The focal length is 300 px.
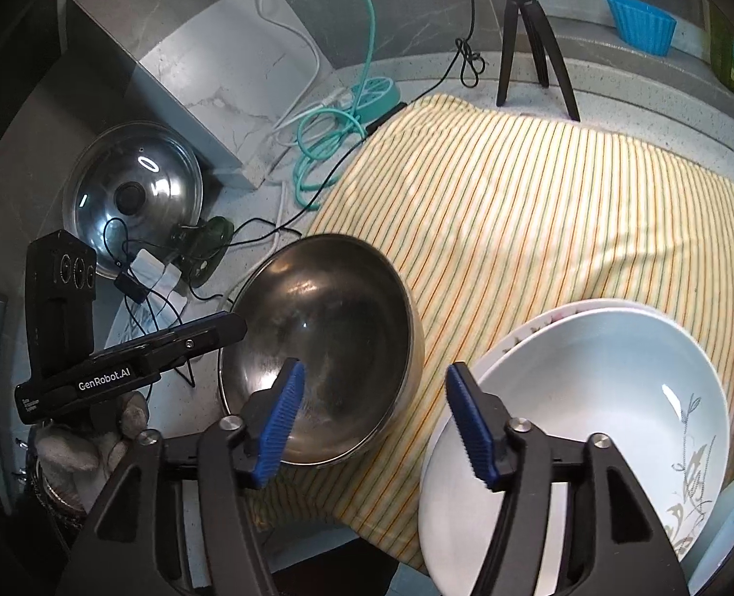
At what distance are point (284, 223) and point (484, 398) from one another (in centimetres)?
35.9

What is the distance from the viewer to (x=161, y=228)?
1.481 feet

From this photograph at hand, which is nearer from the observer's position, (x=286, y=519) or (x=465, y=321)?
(x=465, y=321)

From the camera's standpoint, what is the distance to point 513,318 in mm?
181

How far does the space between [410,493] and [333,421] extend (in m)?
0.074

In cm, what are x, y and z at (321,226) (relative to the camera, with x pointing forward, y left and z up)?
(29.7, 4.7, 7.3)

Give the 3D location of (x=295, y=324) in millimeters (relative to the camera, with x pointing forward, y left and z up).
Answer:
(214, 53, -20)

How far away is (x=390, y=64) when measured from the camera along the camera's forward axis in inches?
16.05

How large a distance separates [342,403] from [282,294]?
9.0cm

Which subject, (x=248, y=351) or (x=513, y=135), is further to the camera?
(x=513, y=135)

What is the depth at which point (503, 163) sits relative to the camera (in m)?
0.232

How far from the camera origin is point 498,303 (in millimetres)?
190

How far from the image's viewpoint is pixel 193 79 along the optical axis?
0.302 meters

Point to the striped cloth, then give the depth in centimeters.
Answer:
(539, 202), 20.1 centimeters

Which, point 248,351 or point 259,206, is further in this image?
point 259,206

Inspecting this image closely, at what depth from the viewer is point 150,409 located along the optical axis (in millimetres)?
383

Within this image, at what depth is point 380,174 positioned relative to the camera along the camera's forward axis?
0.954 ft

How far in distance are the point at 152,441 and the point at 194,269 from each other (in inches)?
17.45

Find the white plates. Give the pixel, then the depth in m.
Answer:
(587, 395), 0.121 m
